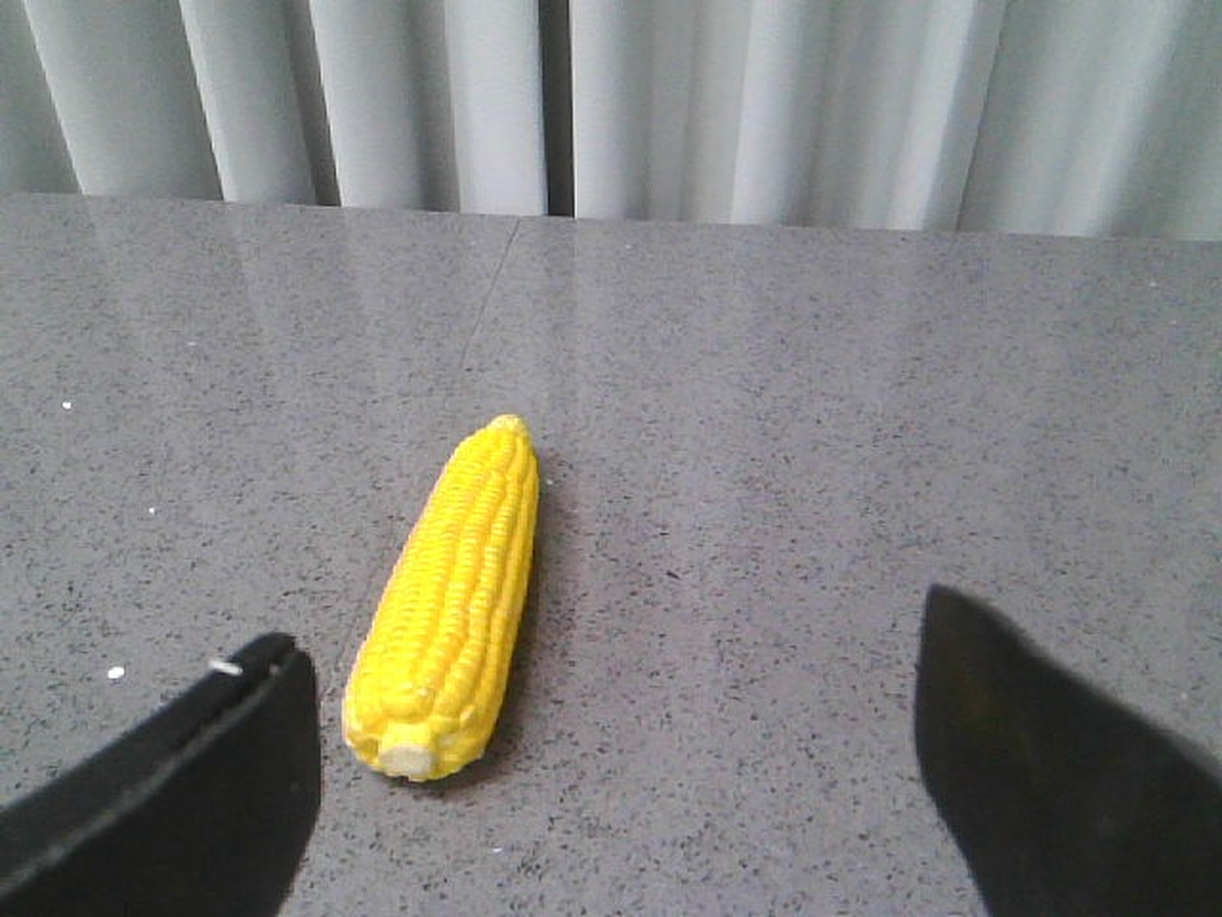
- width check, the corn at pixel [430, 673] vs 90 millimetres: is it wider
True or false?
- false
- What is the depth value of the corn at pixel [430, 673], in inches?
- 11.4 inches.
